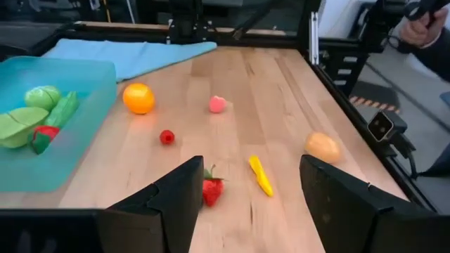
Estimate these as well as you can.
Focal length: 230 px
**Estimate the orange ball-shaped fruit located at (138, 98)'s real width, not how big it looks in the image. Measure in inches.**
Somewhere near 2.3 in.

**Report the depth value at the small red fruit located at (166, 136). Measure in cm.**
Approximately 36.5 cm.

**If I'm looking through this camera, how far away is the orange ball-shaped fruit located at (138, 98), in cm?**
The camera is 40.5 cm from the orange ball-shaped fruit located at (138, 98).

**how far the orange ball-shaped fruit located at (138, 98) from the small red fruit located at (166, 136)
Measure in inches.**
Approximately 3.9 in.

